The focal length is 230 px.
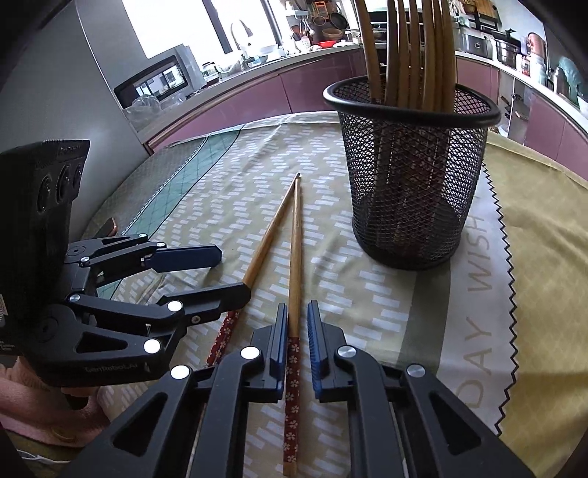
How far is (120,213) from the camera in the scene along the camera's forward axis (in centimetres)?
31.9

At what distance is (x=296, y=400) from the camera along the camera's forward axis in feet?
0.32

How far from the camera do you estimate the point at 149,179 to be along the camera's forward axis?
1.195 ft

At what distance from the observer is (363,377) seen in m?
0.07

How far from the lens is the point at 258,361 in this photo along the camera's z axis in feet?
0.25

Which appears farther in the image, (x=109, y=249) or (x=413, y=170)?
(x=109, y=249)

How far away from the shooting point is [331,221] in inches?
6.66

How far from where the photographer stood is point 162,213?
0.26m

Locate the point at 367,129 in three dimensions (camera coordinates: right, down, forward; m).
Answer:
(0.029, -0.050, 0.077)

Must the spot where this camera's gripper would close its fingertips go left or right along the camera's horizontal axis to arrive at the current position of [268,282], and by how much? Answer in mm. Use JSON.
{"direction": "left", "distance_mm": 19}

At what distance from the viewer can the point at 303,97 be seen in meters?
1.04

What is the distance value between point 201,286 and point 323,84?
1548 mm

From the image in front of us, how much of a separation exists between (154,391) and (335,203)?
17.3 cm

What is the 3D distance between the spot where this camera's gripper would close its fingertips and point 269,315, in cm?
1.8

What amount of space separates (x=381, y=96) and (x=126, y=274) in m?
0.21

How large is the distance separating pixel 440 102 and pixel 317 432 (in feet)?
0.62

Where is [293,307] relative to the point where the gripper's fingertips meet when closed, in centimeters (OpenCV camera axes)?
(-0.3, -0.5, 0.3)

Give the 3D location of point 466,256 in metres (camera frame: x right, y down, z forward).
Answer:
(0.114, 0.001, 0.119)

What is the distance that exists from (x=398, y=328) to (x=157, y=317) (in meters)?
0.12

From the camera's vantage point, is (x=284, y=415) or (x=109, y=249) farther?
(x=109, y=249)

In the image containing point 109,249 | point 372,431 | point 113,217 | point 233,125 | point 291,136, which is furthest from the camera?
point 233,125

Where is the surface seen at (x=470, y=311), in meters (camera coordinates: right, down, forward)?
(0.101, 0.033, 0.098)

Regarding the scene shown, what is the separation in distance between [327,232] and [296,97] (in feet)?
3.86

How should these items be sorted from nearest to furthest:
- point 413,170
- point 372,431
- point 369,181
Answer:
point 372,431
point 413,170
point 369,181

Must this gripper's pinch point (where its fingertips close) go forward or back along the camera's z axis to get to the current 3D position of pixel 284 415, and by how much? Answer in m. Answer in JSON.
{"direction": "back", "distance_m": 0.032}

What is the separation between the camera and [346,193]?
185 millimetres
